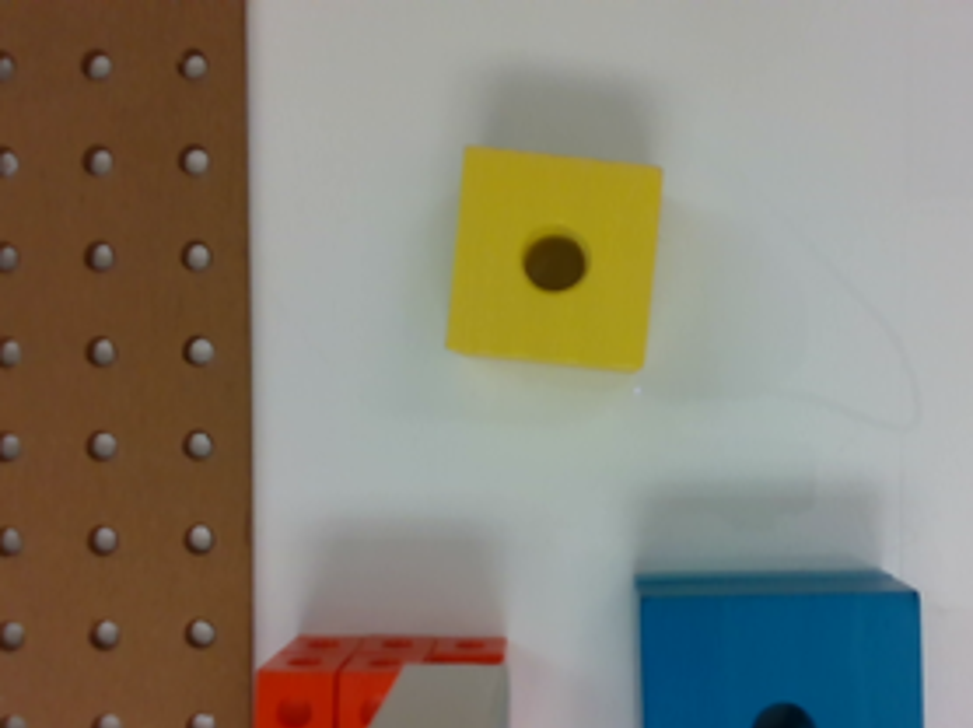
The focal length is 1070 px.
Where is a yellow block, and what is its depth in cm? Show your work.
Pixel: (558, 232)
Endpoints: (544, 358), (564, 159)
Apparent size = √((564 - 544)² + (358 - 159)²) = 200 px
Real size ≈ 4.6 cm
Distance = focal length × real size / apparent size = 1070 × 4.6 / 200 = 24.6 cm
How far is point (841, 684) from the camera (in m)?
0.24
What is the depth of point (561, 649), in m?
0.27
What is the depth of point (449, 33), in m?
0.28
